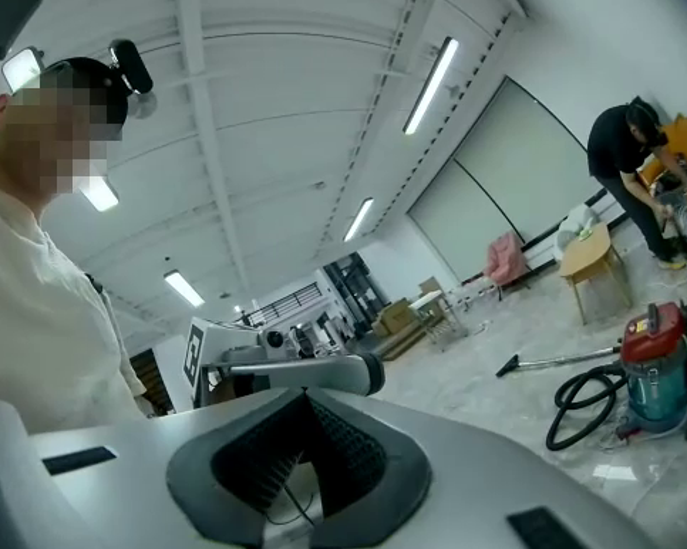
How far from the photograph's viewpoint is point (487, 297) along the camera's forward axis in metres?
3.92

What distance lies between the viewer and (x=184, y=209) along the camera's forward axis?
179.4 centimetres

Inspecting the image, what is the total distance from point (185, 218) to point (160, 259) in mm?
738

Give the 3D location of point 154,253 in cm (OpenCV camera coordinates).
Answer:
(-220.5, -27.7, 193.3)

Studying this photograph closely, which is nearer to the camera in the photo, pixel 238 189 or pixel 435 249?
pixel 238 189

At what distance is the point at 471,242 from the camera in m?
4.23

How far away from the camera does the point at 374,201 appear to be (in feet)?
14.59

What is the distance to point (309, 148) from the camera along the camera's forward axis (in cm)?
222.9

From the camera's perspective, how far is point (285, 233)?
3428 millimetres

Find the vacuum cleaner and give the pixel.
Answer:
(657, 369)

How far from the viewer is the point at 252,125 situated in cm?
157.9

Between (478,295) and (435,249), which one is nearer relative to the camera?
(478,295)

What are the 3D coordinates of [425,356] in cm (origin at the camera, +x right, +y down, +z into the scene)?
(135.4, 128.7, 330.1)

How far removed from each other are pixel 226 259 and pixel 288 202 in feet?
4.20

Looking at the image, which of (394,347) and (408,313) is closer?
(394,347)

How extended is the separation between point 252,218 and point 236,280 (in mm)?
1557

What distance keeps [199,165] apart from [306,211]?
186.3cm

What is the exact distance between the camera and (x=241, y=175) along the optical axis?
1.95 meters
